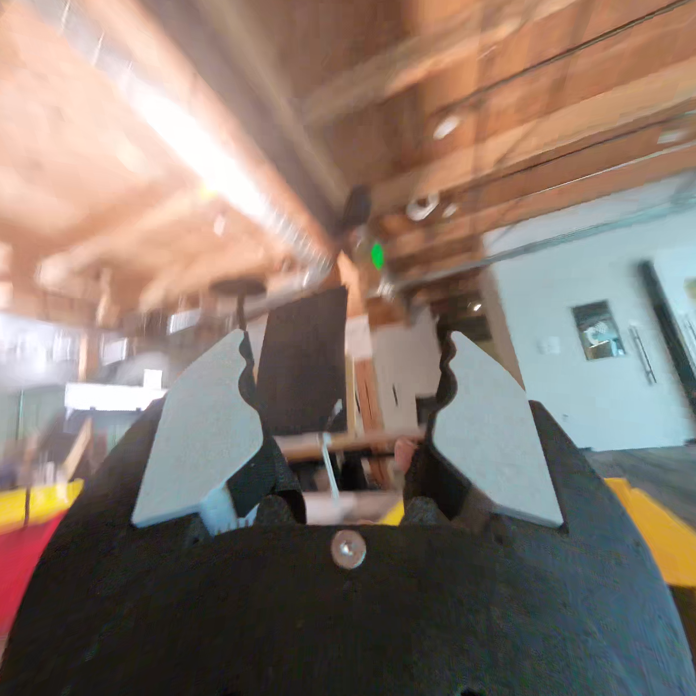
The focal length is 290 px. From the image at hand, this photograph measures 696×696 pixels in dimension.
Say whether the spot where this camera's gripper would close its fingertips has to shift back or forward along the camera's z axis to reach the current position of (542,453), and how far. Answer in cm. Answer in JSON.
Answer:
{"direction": "back", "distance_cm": 7.3}

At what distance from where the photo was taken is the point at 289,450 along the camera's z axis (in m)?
2.074

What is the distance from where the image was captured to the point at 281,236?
9.226 ft

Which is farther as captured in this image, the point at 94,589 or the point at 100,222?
the point at 100,222

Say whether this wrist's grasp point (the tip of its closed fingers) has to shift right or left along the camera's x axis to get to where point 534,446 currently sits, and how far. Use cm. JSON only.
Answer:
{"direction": "right", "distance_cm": 4.7}

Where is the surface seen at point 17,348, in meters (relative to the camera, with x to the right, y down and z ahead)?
(-5.461, 0.009, 4.832)

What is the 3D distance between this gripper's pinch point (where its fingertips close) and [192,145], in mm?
2307

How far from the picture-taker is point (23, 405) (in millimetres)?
4652

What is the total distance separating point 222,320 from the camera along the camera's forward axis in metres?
4.995

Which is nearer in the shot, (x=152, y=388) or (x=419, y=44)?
(x=152, y=388)

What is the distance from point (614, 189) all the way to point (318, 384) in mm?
4932

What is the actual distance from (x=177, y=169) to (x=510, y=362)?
199.38 inches

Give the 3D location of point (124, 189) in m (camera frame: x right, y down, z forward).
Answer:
(-2.315, -1.639, 3.024)

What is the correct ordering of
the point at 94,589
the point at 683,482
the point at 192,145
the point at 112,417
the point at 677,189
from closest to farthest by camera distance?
the point at 94,589 < the point at 112,417 < the point at 192,145 < the point at 683,482 < the point at 677,189

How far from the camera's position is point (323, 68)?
7.267 ft

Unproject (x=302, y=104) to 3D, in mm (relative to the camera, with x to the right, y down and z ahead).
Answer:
(-369, -1972, 2366)

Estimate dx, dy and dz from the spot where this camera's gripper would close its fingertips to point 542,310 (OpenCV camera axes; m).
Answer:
(2.877, -0.546, 4.167)

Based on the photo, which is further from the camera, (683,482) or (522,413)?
(683,482)

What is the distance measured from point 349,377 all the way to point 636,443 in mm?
4821

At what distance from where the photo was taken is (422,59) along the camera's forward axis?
2.025 metres

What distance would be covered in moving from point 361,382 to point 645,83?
3.703 m

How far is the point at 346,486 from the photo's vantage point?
2285 millimetres

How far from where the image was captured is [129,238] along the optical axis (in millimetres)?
3728

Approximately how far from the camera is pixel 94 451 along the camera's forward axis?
2.742 meters

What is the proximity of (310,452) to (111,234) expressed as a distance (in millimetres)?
3153

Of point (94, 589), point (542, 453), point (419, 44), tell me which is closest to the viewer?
point (94, 589)

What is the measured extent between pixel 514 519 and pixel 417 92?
10.876ft
